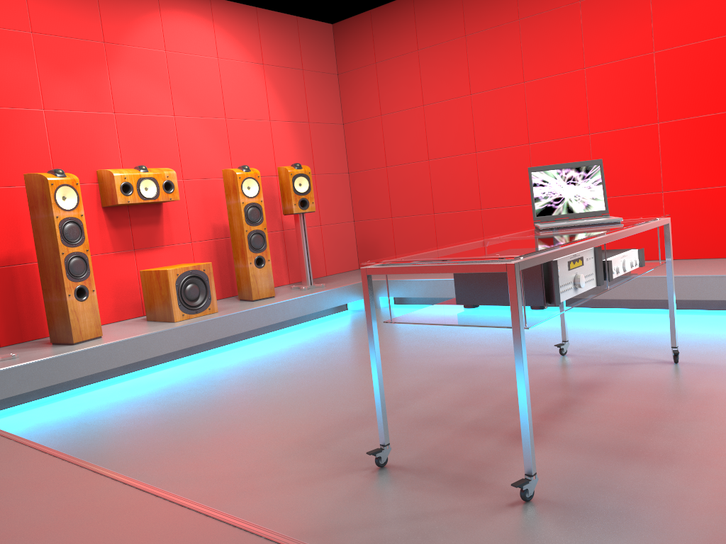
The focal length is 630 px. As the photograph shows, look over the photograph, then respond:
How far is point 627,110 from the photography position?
4662mm

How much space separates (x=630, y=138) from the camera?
15.3 ft

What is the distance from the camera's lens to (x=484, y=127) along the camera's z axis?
5.43 metres

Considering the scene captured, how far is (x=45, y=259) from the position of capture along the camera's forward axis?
12.3 feet

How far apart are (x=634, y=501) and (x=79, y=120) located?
4141 mm

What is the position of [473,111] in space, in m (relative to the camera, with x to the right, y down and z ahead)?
(0.96, -1.40, 5.48)

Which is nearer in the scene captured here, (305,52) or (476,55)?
(476,55)

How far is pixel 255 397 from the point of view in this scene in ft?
10.2

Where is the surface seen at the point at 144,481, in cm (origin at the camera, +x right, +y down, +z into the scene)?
(-77, 74, 221)

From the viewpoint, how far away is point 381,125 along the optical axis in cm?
613

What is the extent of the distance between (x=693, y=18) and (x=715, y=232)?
4.87 ft

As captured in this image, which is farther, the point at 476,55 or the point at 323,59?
the point at 323,59

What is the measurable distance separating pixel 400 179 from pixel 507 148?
116 centimetres

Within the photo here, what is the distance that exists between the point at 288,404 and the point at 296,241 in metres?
3.12

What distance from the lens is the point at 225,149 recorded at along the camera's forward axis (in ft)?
17.4

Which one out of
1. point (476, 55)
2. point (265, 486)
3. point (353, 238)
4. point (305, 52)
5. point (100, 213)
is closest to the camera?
point (265, 486)

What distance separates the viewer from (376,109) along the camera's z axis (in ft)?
20.2

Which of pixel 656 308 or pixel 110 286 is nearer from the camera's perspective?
pixel 656 308

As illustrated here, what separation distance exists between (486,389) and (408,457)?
0.79 m

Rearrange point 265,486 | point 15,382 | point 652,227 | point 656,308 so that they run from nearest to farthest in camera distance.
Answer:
point 265,486 < point 652,227 < point 15,382 < point 656,308

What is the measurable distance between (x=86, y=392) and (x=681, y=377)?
3091mm

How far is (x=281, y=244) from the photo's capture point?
577 cm

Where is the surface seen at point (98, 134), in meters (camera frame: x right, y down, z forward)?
(-1.87, -0.97, 4.46)
